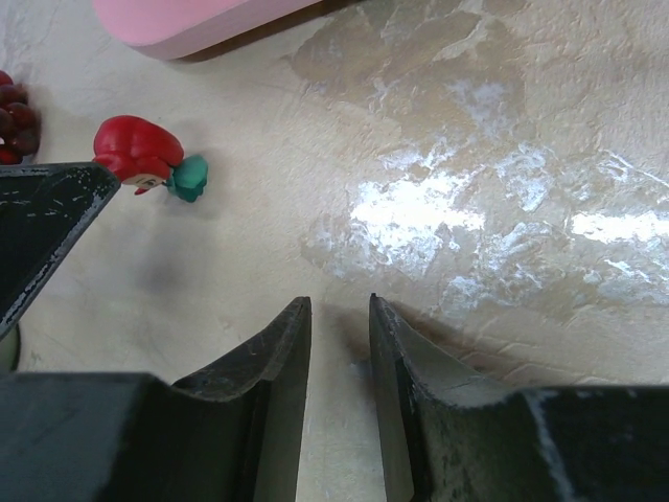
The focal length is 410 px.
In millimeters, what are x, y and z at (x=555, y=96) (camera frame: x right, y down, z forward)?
(66, -49, 125)

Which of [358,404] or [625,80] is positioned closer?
[625,80]

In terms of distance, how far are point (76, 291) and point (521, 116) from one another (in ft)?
0.940

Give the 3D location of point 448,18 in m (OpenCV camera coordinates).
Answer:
(0.038, -0.086, 0.146)

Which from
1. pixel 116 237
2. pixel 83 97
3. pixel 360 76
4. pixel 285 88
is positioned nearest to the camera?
pixel 360 76

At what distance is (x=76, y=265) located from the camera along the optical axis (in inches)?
10.99

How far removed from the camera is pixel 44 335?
29.7 centimetres

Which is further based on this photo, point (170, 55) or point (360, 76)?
point (170, 55)

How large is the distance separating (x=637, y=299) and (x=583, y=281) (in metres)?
0.013

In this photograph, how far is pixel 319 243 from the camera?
17.0 cm

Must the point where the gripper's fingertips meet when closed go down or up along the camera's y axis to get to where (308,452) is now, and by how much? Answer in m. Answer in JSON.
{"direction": "down", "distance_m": 0.060}

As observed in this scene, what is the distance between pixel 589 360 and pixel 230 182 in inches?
6.50

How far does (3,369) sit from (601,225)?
391 mm

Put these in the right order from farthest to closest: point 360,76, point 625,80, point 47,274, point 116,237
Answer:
1. point 116,237
2. point 360,76
3. point 47,274
4. point 625,80

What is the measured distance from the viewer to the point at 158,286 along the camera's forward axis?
0.742ft

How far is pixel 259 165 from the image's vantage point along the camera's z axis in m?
0.192

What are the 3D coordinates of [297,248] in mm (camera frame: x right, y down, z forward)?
(-19, -4, 175)

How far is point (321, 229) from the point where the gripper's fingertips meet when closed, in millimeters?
36

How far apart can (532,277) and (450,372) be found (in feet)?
0.200

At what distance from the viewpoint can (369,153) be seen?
0.525 ft

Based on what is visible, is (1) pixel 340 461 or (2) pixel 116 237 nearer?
(1) pixel 340 461

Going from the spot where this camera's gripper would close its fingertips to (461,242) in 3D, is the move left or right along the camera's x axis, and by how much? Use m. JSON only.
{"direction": "right", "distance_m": 0.041}

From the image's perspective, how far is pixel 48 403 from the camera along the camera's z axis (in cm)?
3.2

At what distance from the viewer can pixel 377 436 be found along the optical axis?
14.8 centimetres

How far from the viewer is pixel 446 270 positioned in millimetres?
140

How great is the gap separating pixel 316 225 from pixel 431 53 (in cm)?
7.8

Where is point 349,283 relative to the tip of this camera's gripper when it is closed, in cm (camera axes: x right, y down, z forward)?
(0.4, -0.8, 1.1)
